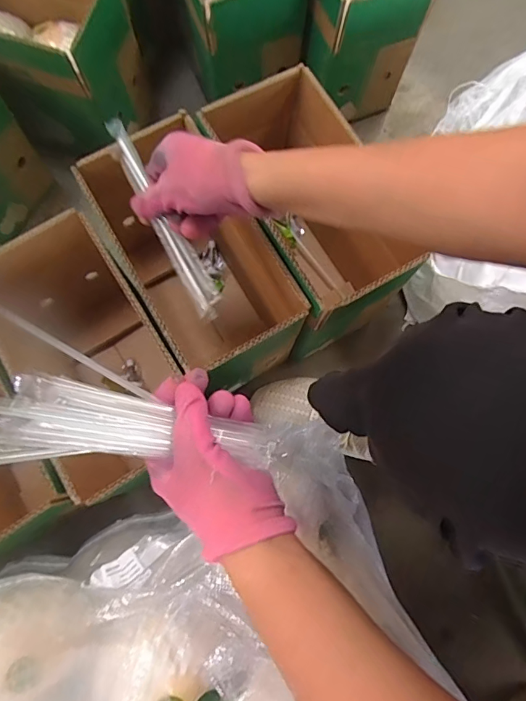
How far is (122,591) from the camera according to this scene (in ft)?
1.37

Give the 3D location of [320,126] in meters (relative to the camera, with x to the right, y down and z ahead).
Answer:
(0.075, -0.290, 0.590)

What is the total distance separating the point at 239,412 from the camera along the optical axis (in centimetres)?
35.6

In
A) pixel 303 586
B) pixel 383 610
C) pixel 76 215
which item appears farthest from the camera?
pixel 76 215

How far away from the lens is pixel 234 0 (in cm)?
53.6

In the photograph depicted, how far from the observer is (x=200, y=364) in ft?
2.11

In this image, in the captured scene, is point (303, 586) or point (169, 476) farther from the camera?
point (169, 476)

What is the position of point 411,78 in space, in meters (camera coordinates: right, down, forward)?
(0.253, -0.463, 0.775)

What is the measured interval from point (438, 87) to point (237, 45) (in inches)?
15.31

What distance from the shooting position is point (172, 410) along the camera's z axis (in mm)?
347

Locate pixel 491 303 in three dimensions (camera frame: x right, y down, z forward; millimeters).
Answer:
(251, -51, 499)

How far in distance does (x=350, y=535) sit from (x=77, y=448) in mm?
284

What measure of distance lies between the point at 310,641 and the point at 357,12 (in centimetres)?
65.8

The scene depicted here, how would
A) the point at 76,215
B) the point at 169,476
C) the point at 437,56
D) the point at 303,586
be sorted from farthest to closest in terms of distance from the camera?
1. the point at 437,56
2. the point at 76,215
3. the point at 169,476
4. the point at 303,586

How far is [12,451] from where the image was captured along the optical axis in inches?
11.90

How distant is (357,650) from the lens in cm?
25.5

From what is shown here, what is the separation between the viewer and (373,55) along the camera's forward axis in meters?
0.63

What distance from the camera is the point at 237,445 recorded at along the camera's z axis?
1.155 feet

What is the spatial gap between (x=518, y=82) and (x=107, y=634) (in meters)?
0.74

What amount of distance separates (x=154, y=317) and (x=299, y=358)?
266 millimetres

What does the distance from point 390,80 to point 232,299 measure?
0.41 m

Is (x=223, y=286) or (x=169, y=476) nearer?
(x=169, y=476)

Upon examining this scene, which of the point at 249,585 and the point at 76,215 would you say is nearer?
the point at 249,585
